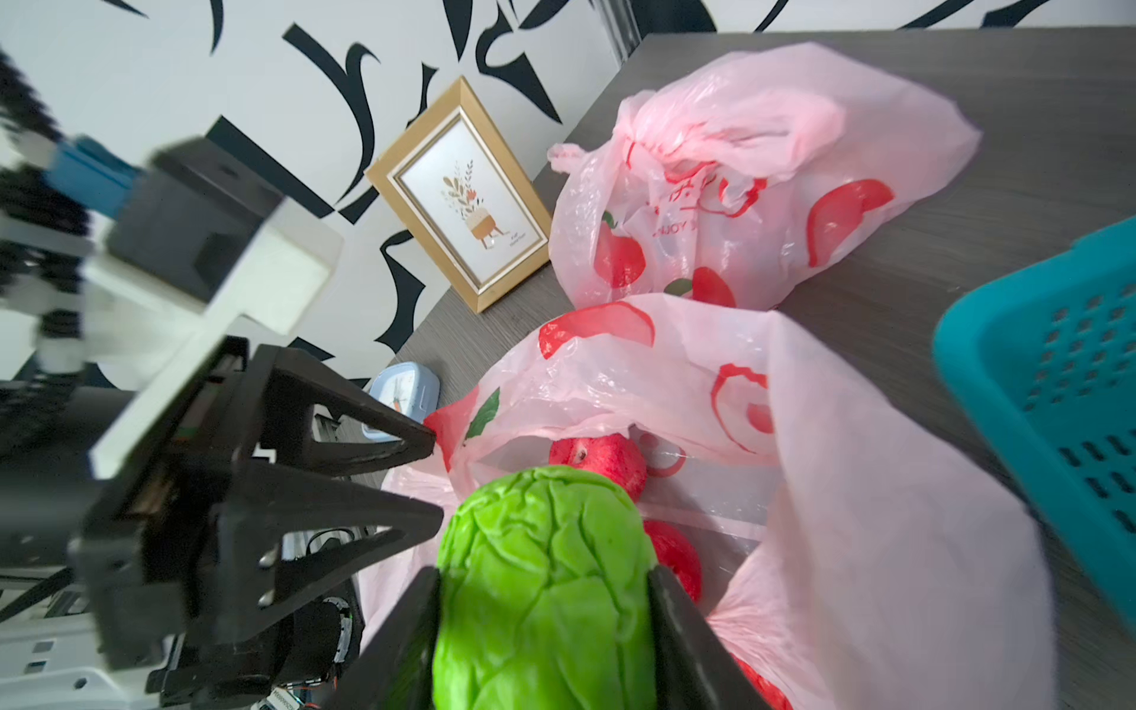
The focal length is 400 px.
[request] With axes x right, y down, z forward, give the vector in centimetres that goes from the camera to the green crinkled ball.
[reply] -0.1, 3.5, 7.6
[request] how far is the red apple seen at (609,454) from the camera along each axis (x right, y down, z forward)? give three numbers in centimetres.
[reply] 3.7, 5.6, 24.6
